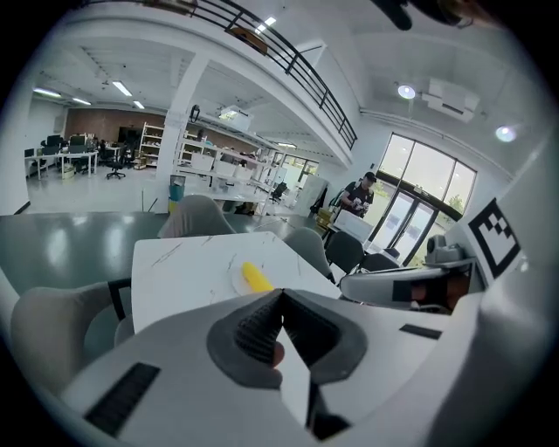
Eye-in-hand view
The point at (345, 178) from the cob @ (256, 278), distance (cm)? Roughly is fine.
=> Around 520cm, point to point.
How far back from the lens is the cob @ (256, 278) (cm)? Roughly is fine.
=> The depth is 40cm.
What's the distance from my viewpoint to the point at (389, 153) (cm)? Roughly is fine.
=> Estimated at 361cm.
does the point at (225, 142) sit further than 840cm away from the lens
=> No.
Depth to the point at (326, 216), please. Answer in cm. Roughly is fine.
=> I'd estimate 380cm.
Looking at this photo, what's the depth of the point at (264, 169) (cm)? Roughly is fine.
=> The camera is 296cm from the point at (264, 169).
